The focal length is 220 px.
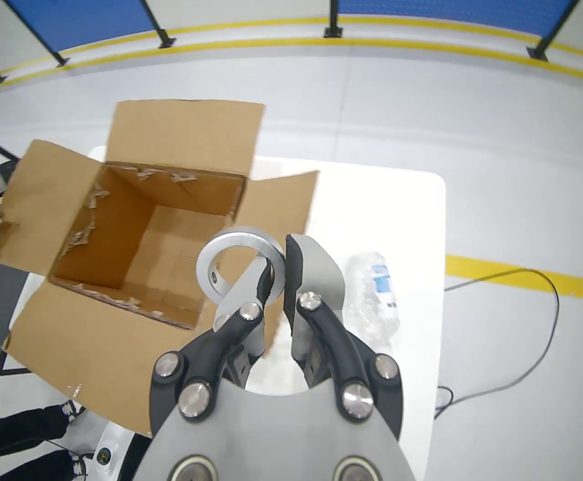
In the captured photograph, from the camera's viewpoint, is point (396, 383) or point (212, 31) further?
point (212, 31)

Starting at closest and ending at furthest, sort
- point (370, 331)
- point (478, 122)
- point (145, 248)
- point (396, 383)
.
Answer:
point (396, 383) → point (370, 331) → point (145, 248) → point (478, 122)

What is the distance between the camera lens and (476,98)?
125.7 cm

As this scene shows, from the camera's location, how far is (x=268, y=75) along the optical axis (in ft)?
5.20

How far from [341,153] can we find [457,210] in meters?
0.65

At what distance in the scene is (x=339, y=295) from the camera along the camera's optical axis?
0.09 m

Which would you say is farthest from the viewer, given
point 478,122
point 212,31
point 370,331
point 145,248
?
point 212,31

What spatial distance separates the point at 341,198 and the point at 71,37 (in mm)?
2990

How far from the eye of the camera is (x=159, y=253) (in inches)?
19.90

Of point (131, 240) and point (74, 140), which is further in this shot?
point (74, 140)

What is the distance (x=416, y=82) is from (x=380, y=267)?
1.59 meters

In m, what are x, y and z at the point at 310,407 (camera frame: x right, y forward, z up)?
(0.006, 0.058, -0.044)

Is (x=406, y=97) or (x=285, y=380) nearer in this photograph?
(x=285, y=380)

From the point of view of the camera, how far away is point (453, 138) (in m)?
1.19

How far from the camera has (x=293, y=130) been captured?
137.0cm

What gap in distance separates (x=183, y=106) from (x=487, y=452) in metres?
1.41

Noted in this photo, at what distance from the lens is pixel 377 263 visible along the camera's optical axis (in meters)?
0.39

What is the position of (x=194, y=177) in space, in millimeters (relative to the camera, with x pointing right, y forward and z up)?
(-154, 370, 101)

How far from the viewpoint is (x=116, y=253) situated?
46.9 cm

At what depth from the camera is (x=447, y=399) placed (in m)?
0.80

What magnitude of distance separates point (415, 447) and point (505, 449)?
0.85 meters

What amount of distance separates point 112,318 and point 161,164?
248mm

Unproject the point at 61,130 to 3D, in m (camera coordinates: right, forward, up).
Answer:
(-1.823, 1.672, 0.886)
